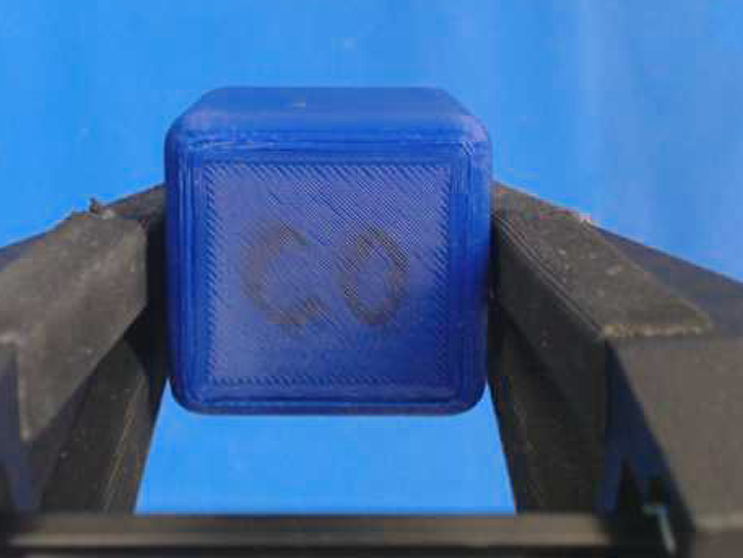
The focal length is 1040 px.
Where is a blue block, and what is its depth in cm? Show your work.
Pixel: (329, 209)
Endpoints: (168, 250), (488, 250)
Size in pixels = 488 - 168 = 320 px
Real size: about 4.1 cm
Distance = focal length * real size / size in pixels = 1040 * 4.1 / 320 = 13.3 cm
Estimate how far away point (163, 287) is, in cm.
14.6
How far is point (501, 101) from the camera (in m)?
0.379
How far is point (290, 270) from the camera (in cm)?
13.2
